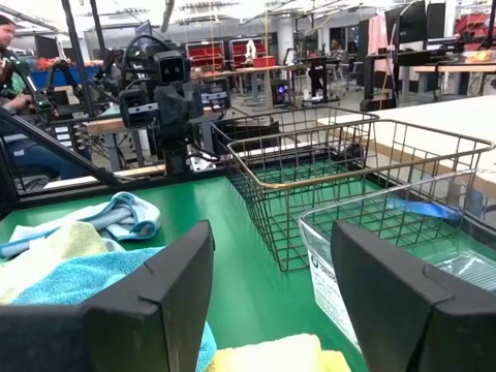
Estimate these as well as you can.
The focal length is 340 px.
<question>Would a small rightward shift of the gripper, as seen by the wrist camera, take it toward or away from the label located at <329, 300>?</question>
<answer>Toward.</answer>
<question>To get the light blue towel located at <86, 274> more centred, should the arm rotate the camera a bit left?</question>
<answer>Yes.</answer>
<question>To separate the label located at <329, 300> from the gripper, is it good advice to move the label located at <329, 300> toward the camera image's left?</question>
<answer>No.</answer>
